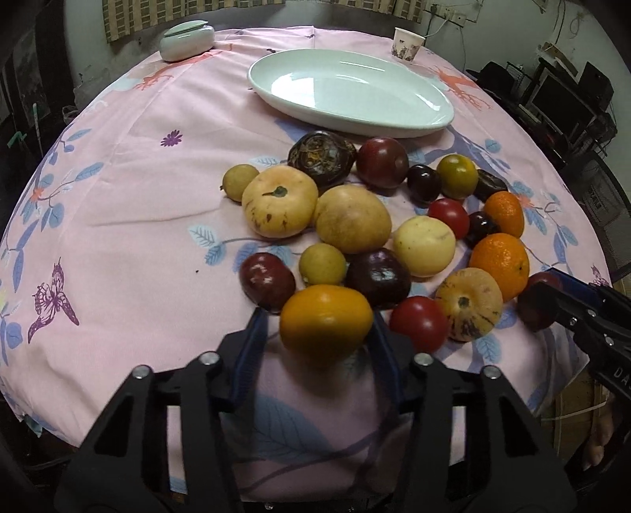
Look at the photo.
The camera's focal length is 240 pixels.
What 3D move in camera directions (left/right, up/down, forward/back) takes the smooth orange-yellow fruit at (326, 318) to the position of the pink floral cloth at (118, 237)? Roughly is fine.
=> 150mm left, then 36mm up, then 42mm forward.
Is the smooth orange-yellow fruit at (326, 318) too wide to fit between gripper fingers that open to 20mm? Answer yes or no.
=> Yes.
